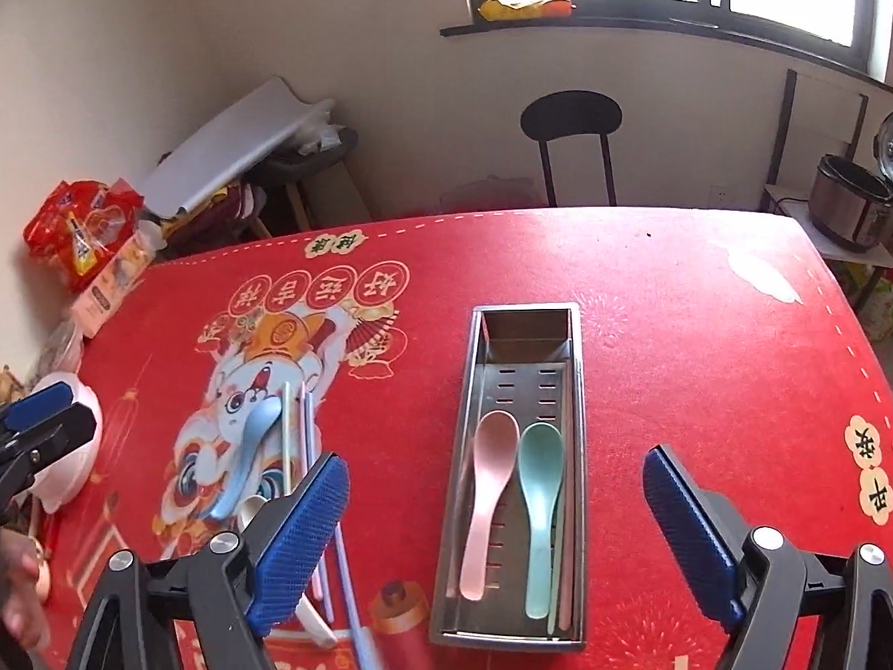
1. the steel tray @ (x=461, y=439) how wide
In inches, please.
3.7in
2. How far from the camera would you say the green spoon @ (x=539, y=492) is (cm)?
29.3cm
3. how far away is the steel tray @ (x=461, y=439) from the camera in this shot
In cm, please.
30.1cm
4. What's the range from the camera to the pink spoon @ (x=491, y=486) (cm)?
30.0cm
